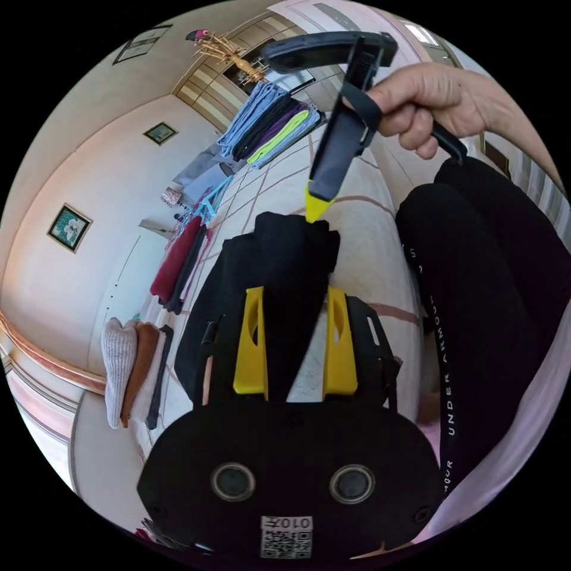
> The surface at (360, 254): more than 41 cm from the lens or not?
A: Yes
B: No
B
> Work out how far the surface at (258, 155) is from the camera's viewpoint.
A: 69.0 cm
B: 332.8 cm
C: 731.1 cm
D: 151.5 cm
A
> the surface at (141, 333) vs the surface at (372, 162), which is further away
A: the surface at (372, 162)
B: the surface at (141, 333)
B
